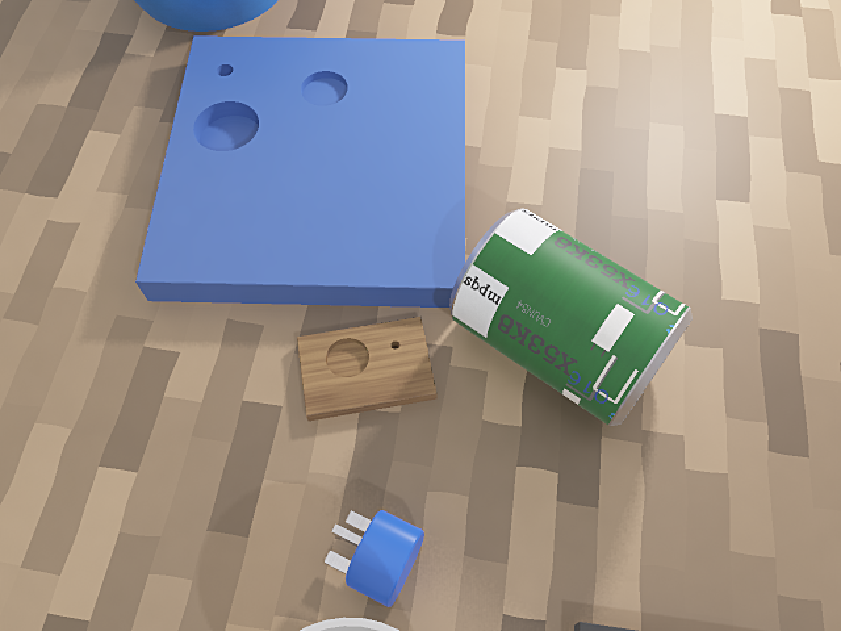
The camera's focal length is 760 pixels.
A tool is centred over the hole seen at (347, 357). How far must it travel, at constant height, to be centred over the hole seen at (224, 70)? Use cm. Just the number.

22.8

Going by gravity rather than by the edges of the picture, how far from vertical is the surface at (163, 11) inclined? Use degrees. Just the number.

19

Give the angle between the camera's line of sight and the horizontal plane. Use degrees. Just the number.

62

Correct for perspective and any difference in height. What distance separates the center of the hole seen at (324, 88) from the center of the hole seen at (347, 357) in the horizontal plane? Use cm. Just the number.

19.3

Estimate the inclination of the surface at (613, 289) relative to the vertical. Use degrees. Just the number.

80

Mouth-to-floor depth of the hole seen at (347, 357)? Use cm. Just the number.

0.5

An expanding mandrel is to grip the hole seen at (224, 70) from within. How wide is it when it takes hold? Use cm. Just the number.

1.1

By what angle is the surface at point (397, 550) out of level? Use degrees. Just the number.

3

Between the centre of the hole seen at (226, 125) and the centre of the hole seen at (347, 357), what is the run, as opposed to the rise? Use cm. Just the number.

18.0

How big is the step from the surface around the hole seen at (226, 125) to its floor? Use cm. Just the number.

1.4

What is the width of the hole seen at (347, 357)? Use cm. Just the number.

2.5

